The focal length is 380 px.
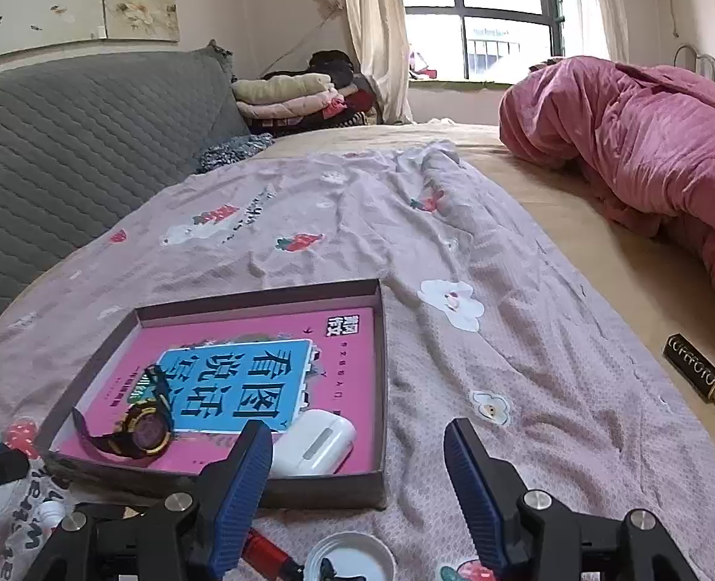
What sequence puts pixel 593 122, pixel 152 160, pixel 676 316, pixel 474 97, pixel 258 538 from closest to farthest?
pixel 258 538, pixel 676 316, pixel 593 122, pixel 152 160, pixel 474 97

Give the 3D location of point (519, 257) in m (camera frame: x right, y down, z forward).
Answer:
(0.191, -0.042, 0.417)

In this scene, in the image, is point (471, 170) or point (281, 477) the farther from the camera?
point (471, 170)

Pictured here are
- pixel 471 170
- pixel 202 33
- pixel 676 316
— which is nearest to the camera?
pixel 676 316

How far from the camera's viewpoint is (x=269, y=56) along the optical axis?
7.811 ft

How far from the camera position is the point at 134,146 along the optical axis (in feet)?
3.30

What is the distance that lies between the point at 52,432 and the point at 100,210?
841 mm

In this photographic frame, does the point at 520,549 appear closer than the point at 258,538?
Yes

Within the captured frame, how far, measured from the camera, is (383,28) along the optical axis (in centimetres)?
214.5

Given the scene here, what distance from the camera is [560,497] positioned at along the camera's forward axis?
18.0cm

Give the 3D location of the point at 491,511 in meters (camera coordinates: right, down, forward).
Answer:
(0.030, 0.049, 0.070)

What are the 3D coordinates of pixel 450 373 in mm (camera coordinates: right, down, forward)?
(73, 65, 286)

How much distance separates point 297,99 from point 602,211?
1.60m

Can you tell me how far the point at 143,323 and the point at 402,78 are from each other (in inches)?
96.29

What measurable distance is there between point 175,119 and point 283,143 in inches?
19.55

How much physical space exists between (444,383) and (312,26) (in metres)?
2.88

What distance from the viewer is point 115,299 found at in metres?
0.49

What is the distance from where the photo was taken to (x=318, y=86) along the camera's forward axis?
172.5 centimetres

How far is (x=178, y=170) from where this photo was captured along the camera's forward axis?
1.23 meters

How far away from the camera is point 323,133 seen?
1653 mm

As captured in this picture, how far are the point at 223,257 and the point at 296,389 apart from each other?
322 millimetres

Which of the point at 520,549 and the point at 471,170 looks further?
the point at 471,170

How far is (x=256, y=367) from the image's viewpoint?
324 mm
